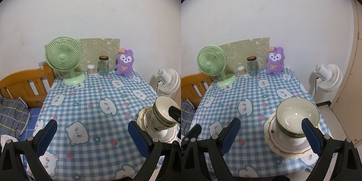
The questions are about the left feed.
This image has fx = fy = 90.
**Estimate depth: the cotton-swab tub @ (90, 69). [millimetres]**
636 mm

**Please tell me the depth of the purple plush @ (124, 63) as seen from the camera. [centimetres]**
59.3 cm

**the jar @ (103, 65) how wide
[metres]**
0.081 m

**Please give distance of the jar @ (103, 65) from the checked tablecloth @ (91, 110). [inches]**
13.9 in

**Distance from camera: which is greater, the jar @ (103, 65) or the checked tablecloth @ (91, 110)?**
the jar

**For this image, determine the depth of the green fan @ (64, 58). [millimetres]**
418 mm

